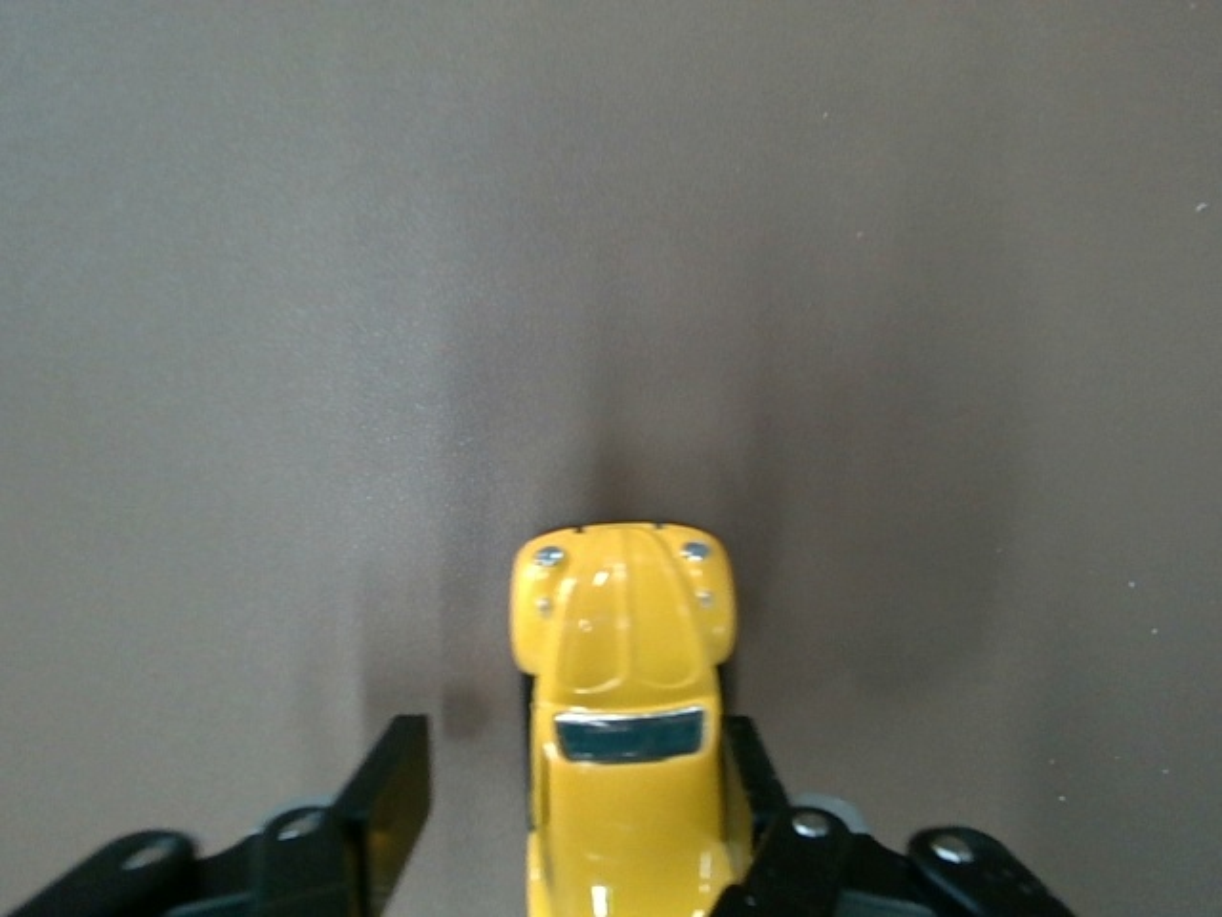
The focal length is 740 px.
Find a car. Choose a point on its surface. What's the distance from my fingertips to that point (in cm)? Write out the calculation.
Where the fingertips would meet: pixel (570, 746), depth ~ 16.4 cm
Car: pixel (621, 606), depth ~ 14.0 cm
Forward = object depth - fingertip depth = 14.0 - 16.4 = -2.4 cm
Right of the fingertips ~ 1.1 cm
Down from the fingertips ~ -3.6 cm
Straight-line distance = sqrt(forward**2 + right**2 + down**2) = sqrt((-2.4)**2 + 1.1**2 + (-3.6)**2) = 4.5 cm
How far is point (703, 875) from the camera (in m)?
0.14
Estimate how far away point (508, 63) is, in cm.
16.5
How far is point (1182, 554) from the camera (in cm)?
17.8
